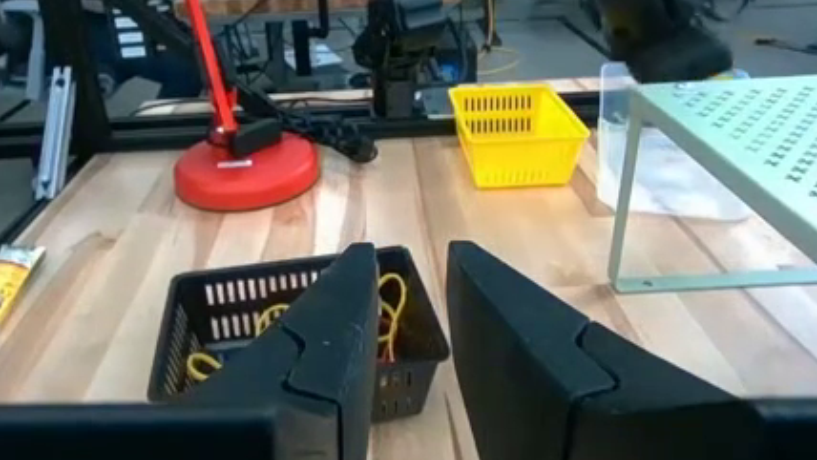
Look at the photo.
how far from the black basket at (220,298) are the gripper tips right now
Answer: 32.0 cm
